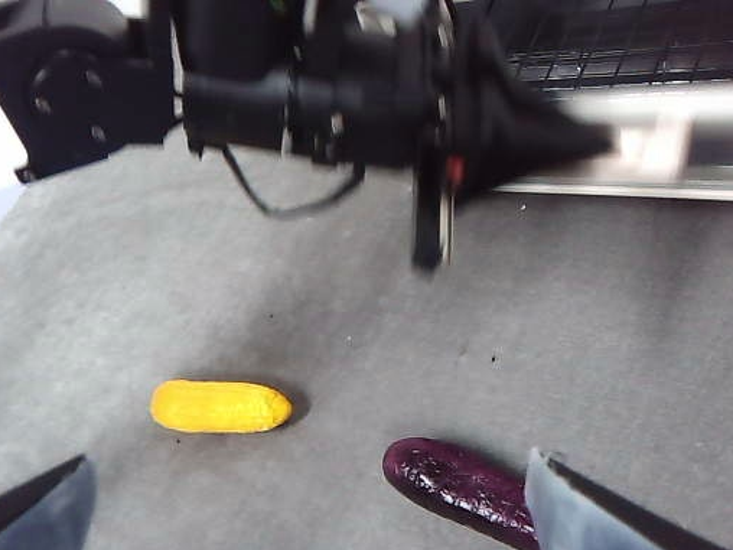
Where does the corn sit laterally compared with the fingertips in centimeters? Use a full sentence.
I need to move sideways to line up with the corn, and the move is 10.9 cm to the left.
The eggplant is to the right of the end effector, true? Yes or no?
Yes.
How far in front of the tool tip does the corn sit along the gripper's axis, ignoring sideways offset in centimeters? Use a full sentence.
The axial distance from the jaws to the corn is 36.2 cm.
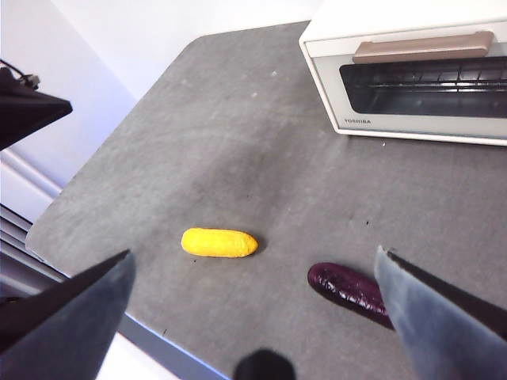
Where does the eggplant sit laterally compared with the fingertips in centimeters? Use a full sentence.
I need to move sideways to line up with the eggplant, and the move is 9.2 cm to the right.
How far in front of the tool tip does the eggplant sit along the gripper's axis, ignoring sideways offset in centimeters? Use a full sentence.
The axial distance from the jaws to the eggplant is 23.3 cm.
